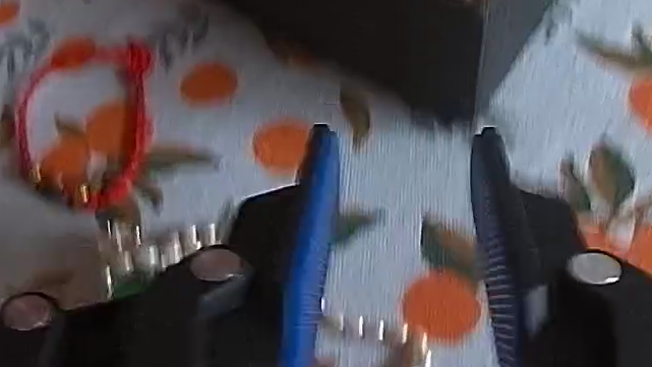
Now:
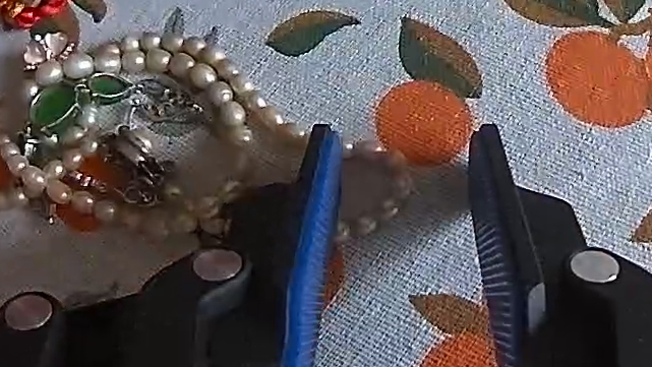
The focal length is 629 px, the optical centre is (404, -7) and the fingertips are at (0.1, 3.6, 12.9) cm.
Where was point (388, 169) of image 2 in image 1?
[413, 346]
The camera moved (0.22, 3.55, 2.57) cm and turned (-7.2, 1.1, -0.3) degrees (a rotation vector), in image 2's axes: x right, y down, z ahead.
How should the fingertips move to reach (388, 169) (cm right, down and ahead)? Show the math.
In image 1: (413, 346)
Lens distortion: too large to triangulate
Depth by eye ≈ 12.9 cm
Right of the camera = (x - centre x) * depth / focal length = (388 - 404) * 12.9 / 629 = -0.3 cm
Down from the camera = (y - centre y) * depth / focal length = (169 - (-7)) * 12.9 / 629 = 3.6 cm
Offset = (right, down, depth) - fingertips = (-0.3, 3.6, 12.9) - (0.1, 3.6, 12.9) = (-0.4, 0.0, 0.0) cm
Would closing now pinch that exact spot? yes
